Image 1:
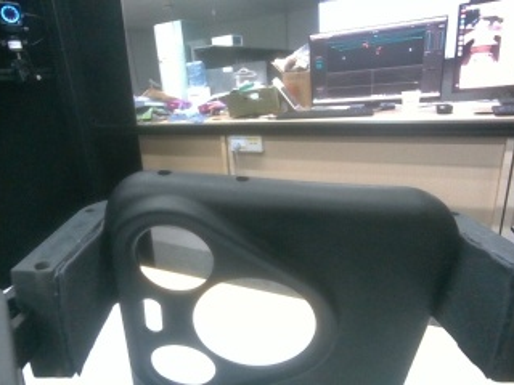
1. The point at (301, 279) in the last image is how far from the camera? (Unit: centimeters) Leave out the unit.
8
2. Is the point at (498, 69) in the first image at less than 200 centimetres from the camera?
yes
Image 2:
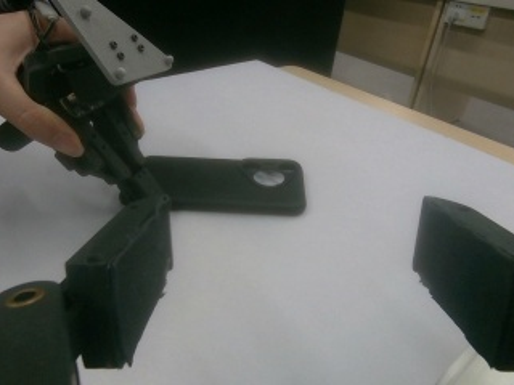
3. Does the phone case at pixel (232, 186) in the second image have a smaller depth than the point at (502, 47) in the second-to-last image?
yes
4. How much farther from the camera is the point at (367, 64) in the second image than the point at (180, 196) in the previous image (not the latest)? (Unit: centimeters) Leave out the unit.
180
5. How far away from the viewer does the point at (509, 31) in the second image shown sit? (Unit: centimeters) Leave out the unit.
133
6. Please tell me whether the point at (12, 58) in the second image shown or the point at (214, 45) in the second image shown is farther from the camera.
point at (214, 45) in the second image shown
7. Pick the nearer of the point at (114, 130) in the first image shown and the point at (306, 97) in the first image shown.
point at (114, 130) in the first image shown
